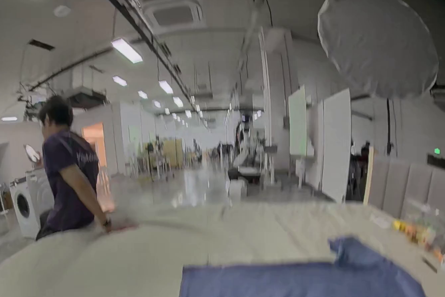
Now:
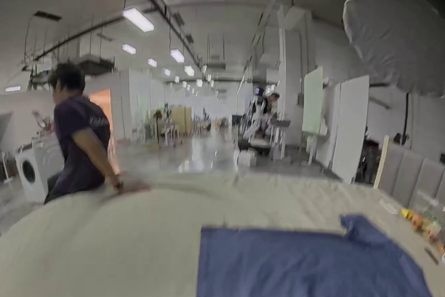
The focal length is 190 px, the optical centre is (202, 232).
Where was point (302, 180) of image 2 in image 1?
[290, 207]
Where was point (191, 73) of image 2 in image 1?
[180, 105]
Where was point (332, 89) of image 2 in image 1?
[315, 108]
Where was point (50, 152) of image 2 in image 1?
[43, 186]
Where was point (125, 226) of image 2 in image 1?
[109, 267]
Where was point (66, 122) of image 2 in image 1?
[54, 158]
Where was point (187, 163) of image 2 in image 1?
[181, 196]
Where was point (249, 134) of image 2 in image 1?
[238, 163]
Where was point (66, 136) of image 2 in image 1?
[54, 172]
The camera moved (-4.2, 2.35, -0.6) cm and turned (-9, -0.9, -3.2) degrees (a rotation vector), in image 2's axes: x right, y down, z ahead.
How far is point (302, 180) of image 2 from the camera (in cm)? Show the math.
Match in image 1: (290, 207)
Lens distortion: too large to triangulate
Estimated depth ≈ 90.3 cm
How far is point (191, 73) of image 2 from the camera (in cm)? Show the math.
Match in image 1: (180, 105)
Lens distortion: too large to triangulate
Estimated depth ≈ 522.3 cm
